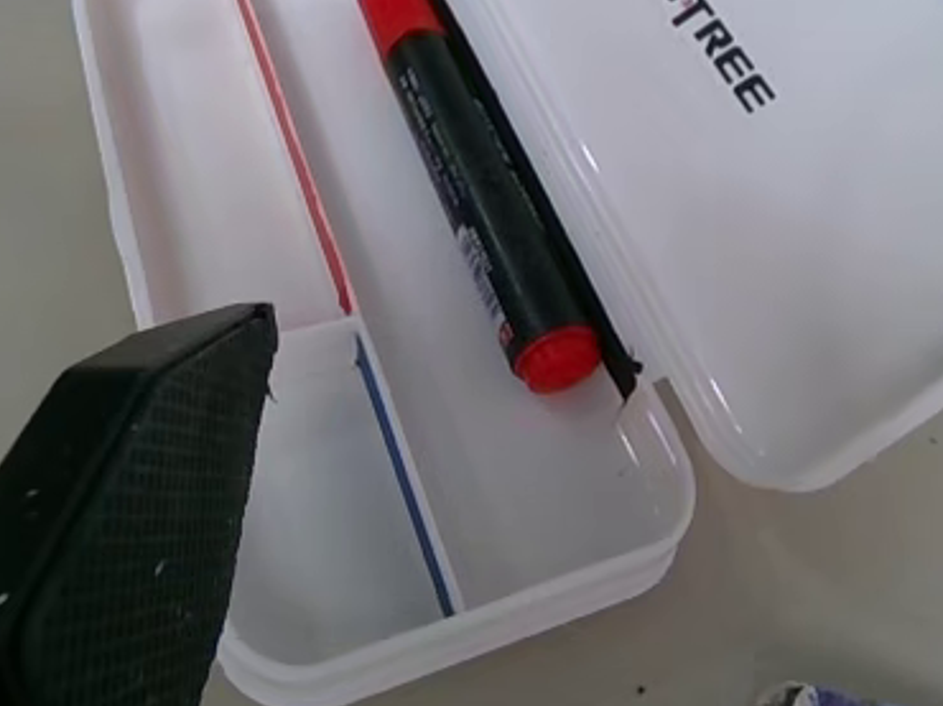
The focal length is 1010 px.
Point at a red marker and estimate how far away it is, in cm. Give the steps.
Position in the image: (472, 205)
Edges: (439, 192), (506, 160)
Apparent size = √((506 - 439)² + (192 - 160)²) = 74 px
Actual size ≈ 1.5 cm
Distance from the camera = focal length · actual size / apparent size = 1010 · 1.5 / 74 = 20.5 cm
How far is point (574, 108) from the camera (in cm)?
21.1
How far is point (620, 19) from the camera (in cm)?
20.8
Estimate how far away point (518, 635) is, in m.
0.167
